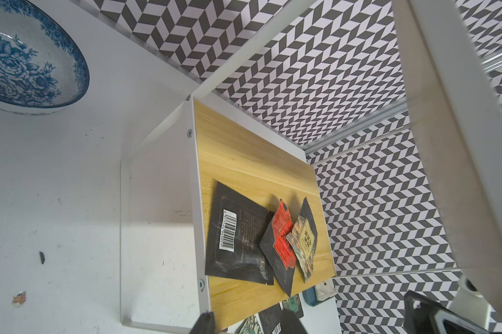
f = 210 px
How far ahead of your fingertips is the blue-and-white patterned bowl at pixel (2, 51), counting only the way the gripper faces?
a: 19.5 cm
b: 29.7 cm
a: 19.5 cm
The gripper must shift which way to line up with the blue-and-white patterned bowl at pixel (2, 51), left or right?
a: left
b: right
a: left
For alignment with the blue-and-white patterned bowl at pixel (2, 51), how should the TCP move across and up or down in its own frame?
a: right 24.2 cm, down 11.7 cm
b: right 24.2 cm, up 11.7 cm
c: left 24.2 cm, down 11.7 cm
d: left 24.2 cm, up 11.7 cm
d: left 24.2 cm, up 11.7 cm
